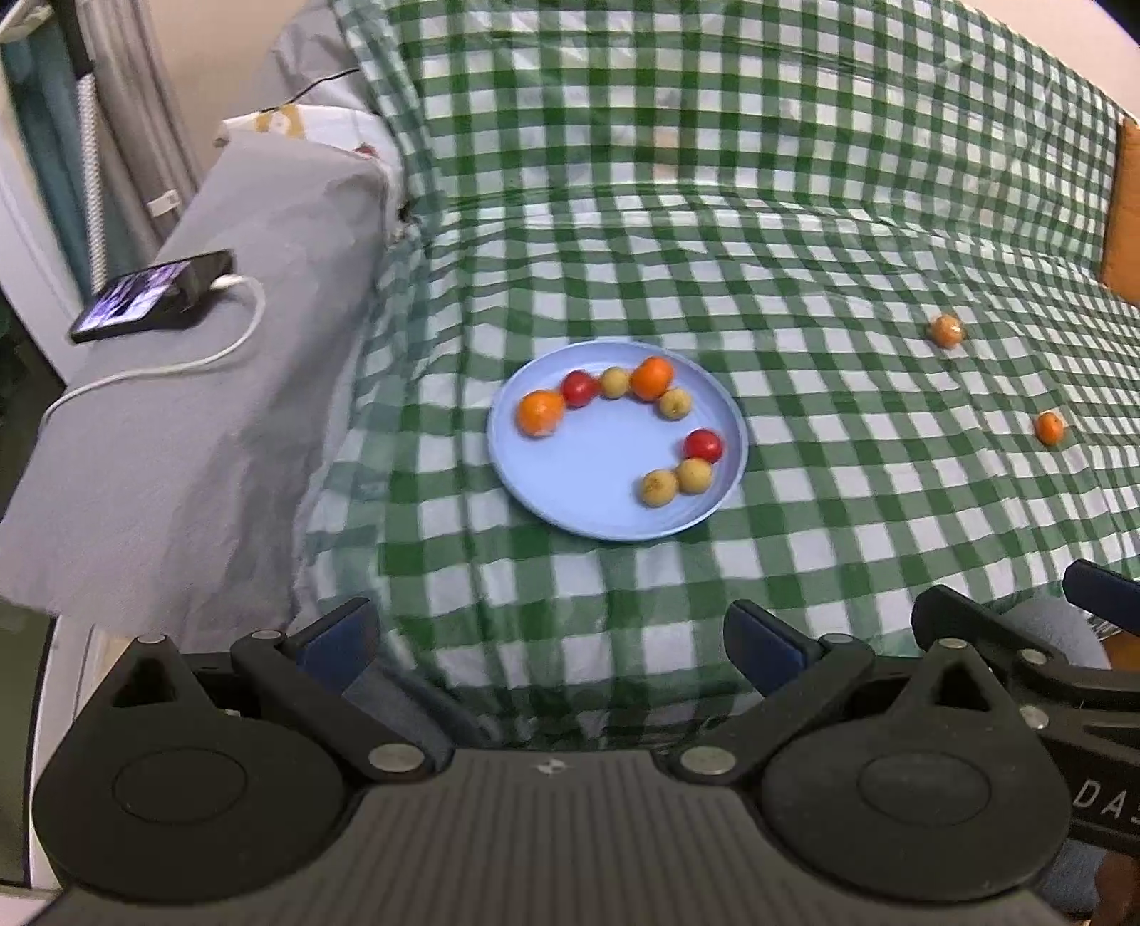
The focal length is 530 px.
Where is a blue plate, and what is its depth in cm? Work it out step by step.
Location: (579, 477)
Edge pixels: (488, 432), (746, 449)
Apparent size = sqrt((746 - 488)^2 + (449 - 432)^2) = 259 px
Real size ≈ 19.8 cm
Depth = focal length * real size / apparent size = 530 * 19.8 / 259 = 40.5 cm
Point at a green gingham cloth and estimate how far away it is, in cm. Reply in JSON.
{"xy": [762, 191], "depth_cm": 65.0}
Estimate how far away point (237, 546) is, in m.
0.272
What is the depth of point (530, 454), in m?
0.405
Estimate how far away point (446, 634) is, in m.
0.331
